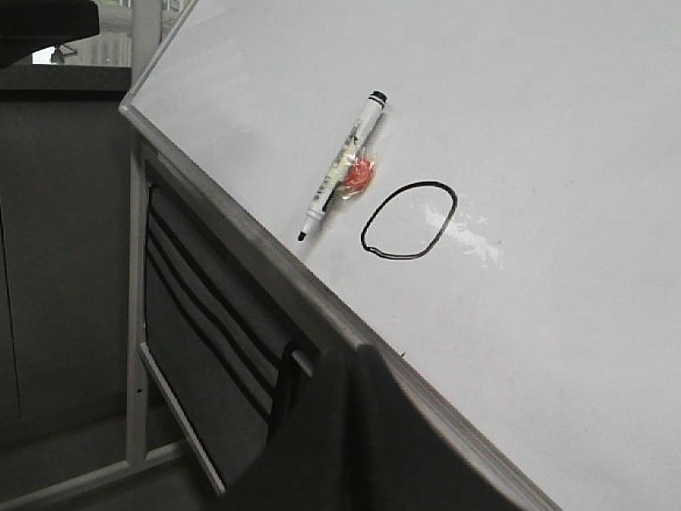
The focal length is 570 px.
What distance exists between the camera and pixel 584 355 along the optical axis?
1.040 feet

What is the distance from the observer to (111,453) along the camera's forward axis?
132.6 cm

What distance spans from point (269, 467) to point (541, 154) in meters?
0.344

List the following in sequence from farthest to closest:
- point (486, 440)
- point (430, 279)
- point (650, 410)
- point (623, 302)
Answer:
point (430, 279) > point (486, 440) > point (623, 302) > point (650, 410)

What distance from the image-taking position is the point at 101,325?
3.944ft

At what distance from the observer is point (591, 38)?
1.230 feet

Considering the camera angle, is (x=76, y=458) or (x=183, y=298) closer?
(x=183, y=298)

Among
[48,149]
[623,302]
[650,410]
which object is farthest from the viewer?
[48,149]

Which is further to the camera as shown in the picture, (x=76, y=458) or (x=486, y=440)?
(x=76, y=458)

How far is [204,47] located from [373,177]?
1.178ft

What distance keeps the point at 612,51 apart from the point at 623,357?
0.644 ft

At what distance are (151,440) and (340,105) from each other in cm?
98.7

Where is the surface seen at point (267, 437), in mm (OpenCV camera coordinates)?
(-80, 198, 634)

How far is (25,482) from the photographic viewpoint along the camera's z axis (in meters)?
1.249

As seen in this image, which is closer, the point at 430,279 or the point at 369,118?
the point at 430,279

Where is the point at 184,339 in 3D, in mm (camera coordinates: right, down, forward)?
(-219, 117, 811)

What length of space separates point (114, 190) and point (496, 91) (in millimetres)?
824

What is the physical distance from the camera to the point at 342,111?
508 millimetres

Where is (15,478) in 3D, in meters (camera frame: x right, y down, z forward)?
(-0.690, 0.474, 1.251)

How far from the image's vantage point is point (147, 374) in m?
1.106

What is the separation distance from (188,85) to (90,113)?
13.52 inches

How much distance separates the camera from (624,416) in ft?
0.970

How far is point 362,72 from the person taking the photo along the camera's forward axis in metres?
0.508
